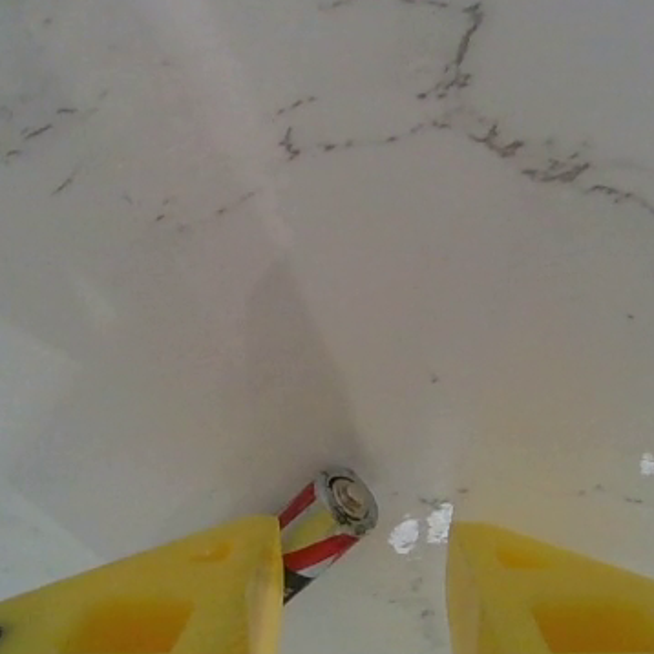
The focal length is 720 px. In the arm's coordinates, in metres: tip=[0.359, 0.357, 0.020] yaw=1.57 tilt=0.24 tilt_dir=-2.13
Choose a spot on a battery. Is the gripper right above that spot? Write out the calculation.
Battery: pixel (331, 514)
Going straight down, the gripper lands at: (369, 544)
Gap right in the image ~ -0.004 m
Gap up in the image ~ 0.005 m
Image right, in the arm's axes = (cos(yaw), sin(yaw)) = (cos(1.57), sin(1.57)) = (0.001, 1.000)
Image up, in the arm's axes = (-sin(yaw), cos(yaw)) = (-1.000, 0.001)
Move = gap right * image right + gap up * image up = -0.004 * (0.001, 1.000) + 0.005 * (-1.000, 0.001) = (-0.005, -0.004) m
New position = tip + move = (0.359, 0.357) + (-0.005, -0.004) = (0.354, 0.353) m
Length of the move = sqrt((-0.005)**2 + (-0.004)**2) = 0.006 m
Lined up (within 0.02 m)? 0.006 < 0.02, so yes
